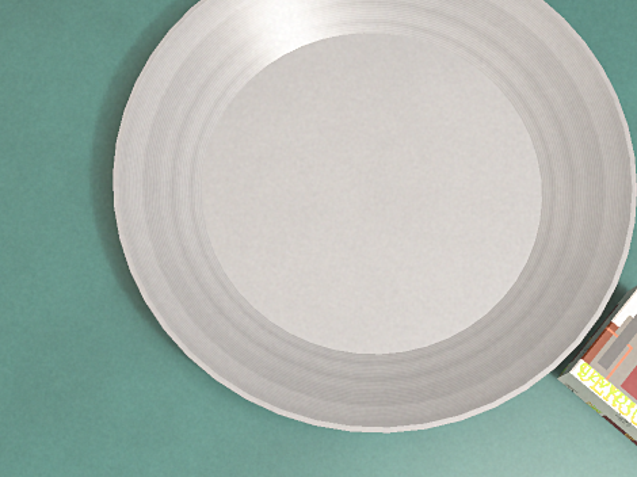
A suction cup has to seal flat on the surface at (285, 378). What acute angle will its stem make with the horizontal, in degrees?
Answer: About 53°.
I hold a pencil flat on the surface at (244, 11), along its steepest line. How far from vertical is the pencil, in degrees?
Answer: About 53°.
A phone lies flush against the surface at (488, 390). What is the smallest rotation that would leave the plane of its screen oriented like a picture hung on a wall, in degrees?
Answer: About 49°.
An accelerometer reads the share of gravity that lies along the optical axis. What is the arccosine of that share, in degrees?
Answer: About 16°.
